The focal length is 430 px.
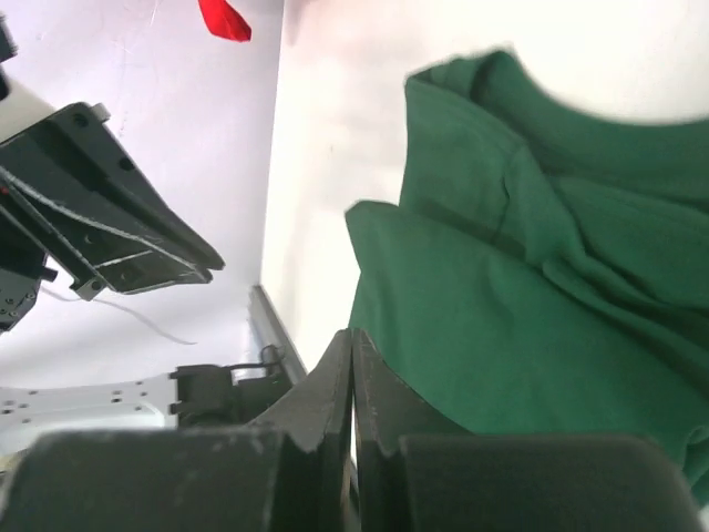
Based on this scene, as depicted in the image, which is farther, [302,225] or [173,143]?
[173,143]

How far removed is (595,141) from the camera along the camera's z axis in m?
0.19

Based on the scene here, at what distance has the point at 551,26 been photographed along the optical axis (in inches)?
8.42

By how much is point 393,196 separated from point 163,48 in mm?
569

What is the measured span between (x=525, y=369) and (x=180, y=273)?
187 millimetres

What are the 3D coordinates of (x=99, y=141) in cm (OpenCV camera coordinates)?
(-13.6, -7.4, 23.6)

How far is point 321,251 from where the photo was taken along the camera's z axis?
46.6 centimetres

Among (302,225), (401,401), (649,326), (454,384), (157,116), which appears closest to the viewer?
(401,401)

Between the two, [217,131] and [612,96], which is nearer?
[612,96]

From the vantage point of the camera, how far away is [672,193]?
0.16 meters

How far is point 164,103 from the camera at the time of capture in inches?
28.34

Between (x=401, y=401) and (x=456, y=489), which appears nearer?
(x=456, y=489)

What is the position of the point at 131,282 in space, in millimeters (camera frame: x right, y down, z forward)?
(-132, 4, 264)

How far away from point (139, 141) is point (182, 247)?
1.965 ft

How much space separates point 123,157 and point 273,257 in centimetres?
40.5

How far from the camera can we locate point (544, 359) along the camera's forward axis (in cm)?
18.0

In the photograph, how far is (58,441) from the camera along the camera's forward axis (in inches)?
1.59

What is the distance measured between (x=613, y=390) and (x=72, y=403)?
53.2cm

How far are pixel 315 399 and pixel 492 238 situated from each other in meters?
0.17

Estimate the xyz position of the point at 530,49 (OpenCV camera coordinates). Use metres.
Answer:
(0.096, -0.120, 0.225)

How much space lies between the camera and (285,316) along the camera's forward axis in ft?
1.92

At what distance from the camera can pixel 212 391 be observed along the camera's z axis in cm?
56.2

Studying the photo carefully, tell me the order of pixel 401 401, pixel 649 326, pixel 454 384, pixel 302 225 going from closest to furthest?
pixel 401 401
pixel 649 326
pixel 454 384
pixel 302 225
